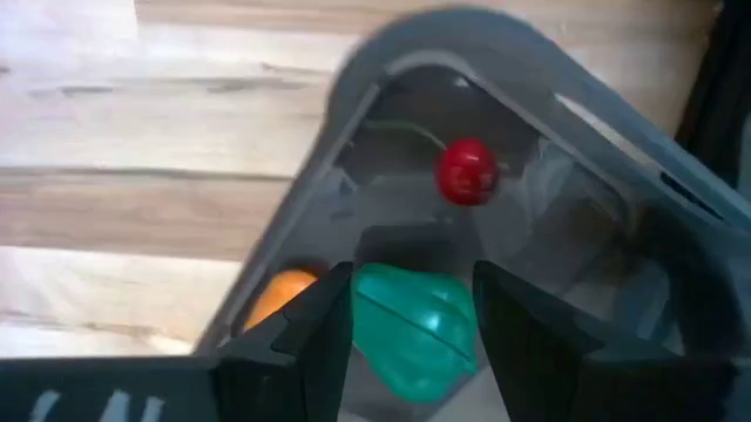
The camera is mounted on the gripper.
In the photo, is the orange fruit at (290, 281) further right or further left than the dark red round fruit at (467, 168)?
left

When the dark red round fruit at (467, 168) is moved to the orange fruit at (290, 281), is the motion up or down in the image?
down

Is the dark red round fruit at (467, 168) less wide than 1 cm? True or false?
false

